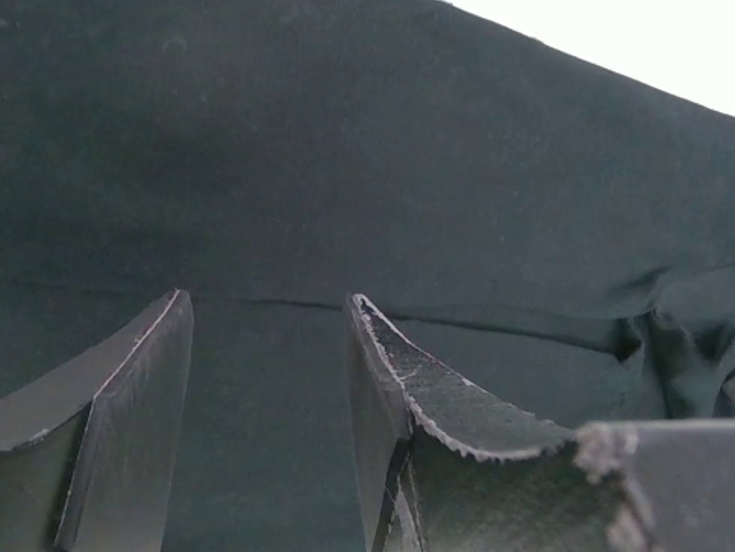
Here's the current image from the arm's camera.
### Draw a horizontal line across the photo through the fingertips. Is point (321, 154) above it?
Yes.

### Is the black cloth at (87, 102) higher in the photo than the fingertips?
Yes.

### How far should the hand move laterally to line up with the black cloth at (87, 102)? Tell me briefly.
Estimate: 5.6 centimetres left.

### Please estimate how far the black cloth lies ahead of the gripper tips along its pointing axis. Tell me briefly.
6.5 centimetres or so.

